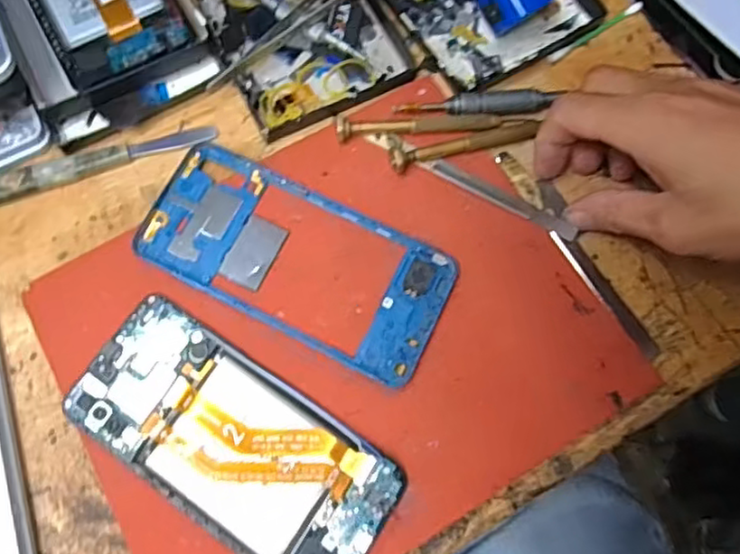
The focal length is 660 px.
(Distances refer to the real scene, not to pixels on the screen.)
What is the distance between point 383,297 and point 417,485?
0.294ft

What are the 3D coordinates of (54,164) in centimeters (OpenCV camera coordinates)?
(-17.1, -6.1, 33.9)

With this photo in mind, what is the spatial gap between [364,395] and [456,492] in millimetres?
60

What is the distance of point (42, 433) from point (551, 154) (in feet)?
0.958

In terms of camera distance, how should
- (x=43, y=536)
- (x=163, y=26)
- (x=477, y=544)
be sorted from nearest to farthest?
(x=43, y=536)
(x=163, y=26)
(x=477, y=544)

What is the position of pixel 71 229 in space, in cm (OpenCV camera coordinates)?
(-16.1, -2.6, 34.0)

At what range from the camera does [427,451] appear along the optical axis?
1.054ft

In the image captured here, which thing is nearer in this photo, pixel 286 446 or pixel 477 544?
pixel 286 446

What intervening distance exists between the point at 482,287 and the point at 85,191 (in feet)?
0.718

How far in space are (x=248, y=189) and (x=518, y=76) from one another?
169mm

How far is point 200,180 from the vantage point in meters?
0.347

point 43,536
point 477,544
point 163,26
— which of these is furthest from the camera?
point 477,544

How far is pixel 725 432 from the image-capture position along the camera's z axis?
2.823ft

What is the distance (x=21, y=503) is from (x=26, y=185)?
0.158m

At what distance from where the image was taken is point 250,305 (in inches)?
13.08

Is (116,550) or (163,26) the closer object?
(116,550)

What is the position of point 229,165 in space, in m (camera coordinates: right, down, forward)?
(-0.078, -0.061, 0.350)

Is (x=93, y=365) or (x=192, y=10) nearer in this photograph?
(x=93, y=365)

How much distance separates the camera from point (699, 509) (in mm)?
881

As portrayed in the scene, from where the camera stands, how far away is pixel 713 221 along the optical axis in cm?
28.8

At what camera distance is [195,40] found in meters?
0.350

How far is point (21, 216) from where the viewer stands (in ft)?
1.112

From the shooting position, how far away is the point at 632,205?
1.054 ft
